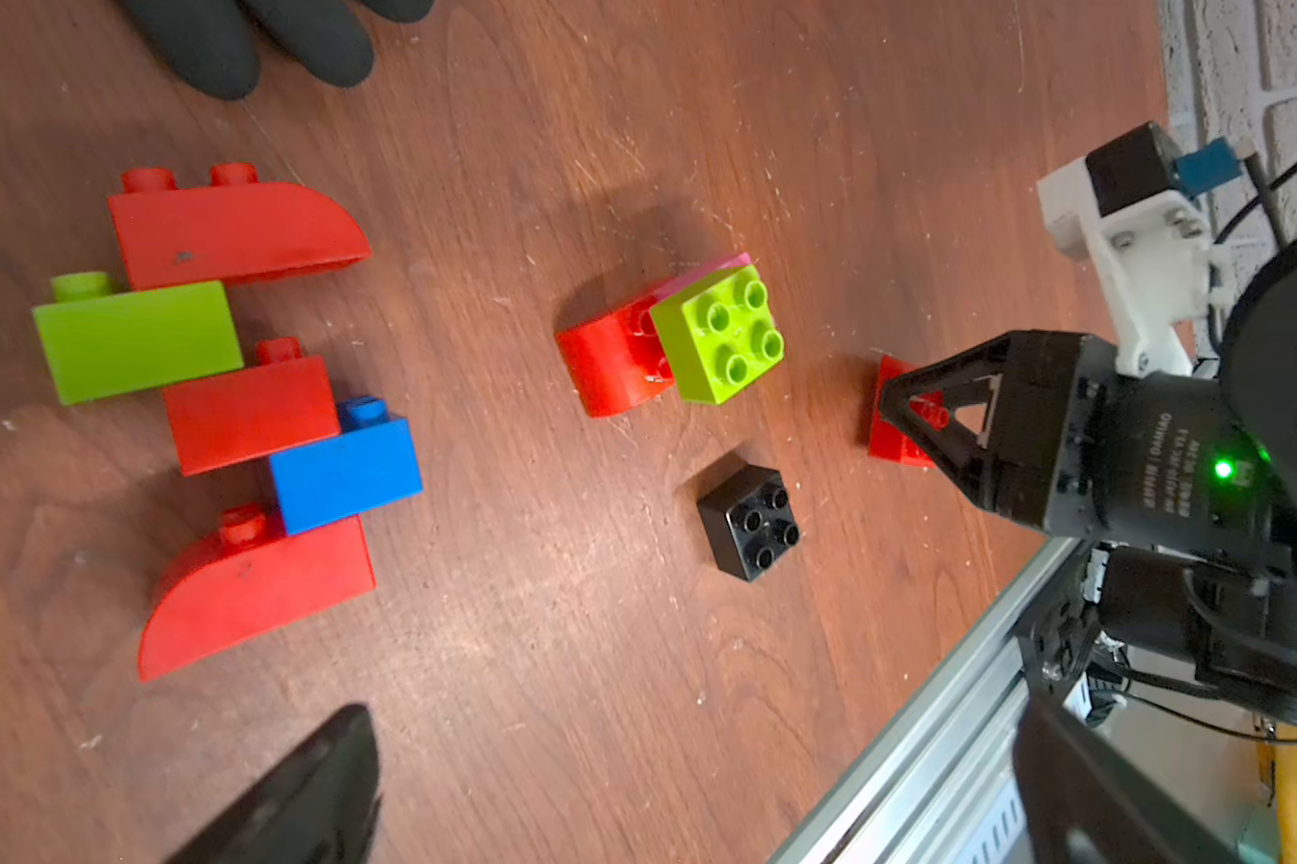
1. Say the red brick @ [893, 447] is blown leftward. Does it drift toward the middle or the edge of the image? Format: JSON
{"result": "the middle"}
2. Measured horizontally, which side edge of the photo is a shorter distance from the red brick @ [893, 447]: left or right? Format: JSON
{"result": "right"}
